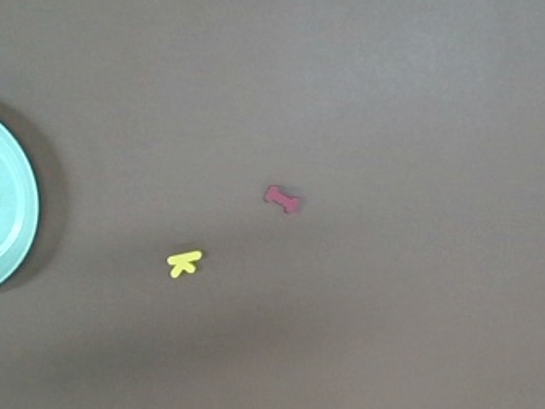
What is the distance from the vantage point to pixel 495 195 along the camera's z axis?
608 millimetres

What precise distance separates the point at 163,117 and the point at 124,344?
0.767 ft

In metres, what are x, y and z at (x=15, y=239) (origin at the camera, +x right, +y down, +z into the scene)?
(-0.246, 0.035, 0.635)

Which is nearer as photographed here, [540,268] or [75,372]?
[540,268]

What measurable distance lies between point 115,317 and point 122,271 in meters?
0.048

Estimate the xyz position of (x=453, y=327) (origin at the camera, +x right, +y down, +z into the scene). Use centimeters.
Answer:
(18.7, 12.7, 62.9)

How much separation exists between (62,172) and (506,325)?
471 millimetres

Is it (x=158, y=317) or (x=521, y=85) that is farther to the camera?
(x=158, y=317)

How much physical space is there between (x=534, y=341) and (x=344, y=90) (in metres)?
0.326

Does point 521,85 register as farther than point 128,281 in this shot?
No

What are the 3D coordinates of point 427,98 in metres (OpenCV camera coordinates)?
(0.150, -0.103, 0.601)

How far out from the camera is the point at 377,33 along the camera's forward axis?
0.597 m

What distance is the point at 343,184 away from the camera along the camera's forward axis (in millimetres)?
618

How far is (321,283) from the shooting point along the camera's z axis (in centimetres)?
63.3

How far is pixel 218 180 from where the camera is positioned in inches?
24.64

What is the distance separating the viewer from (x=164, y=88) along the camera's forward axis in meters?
0.618

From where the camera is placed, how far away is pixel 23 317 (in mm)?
659

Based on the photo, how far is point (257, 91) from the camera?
612 mm

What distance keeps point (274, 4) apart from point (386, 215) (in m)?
0.227

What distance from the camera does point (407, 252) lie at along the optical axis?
622 millimetres

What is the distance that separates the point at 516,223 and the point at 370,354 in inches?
7.93
